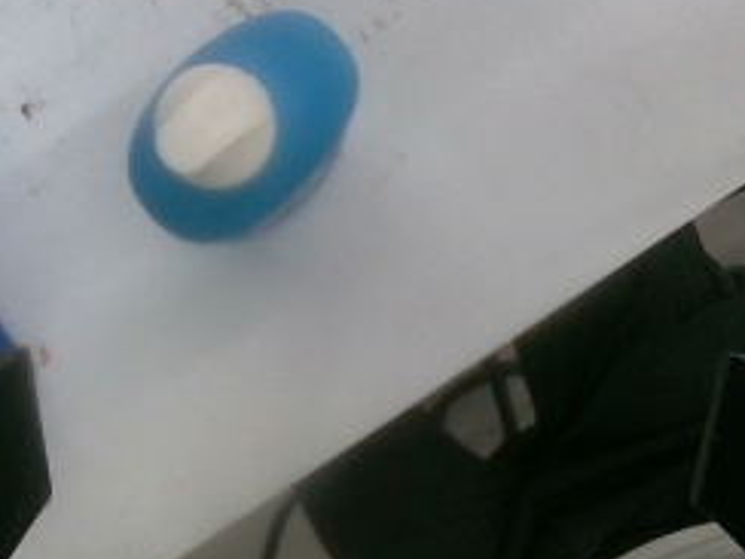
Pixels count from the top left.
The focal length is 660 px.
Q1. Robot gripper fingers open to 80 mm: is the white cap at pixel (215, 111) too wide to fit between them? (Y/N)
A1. N

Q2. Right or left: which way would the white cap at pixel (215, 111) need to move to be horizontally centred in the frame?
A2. Right

